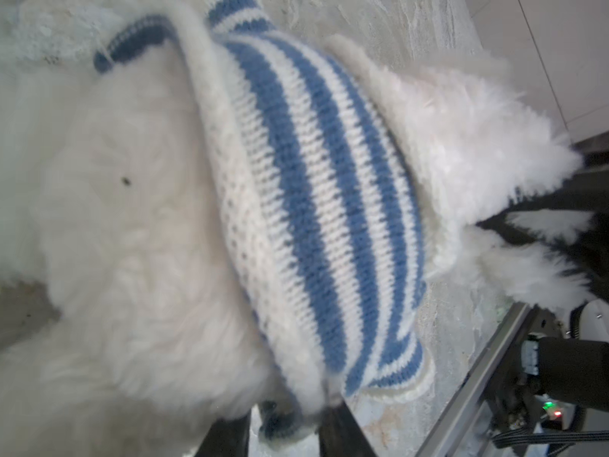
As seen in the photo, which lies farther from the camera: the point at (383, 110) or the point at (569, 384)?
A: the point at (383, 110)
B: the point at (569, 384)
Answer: B
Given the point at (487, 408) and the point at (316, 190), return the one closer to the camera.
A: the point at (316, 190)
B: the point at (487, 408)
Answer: A
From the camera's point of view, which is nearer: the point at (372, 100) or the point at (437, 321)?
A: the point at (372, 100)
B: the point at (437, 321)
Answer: A
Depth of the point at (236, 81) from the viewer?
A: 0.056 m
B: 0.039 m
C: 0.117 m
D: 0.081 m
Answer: A
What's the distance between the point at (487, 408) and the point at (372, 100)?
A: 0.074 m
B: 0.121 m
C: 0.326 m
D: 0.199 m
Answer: C
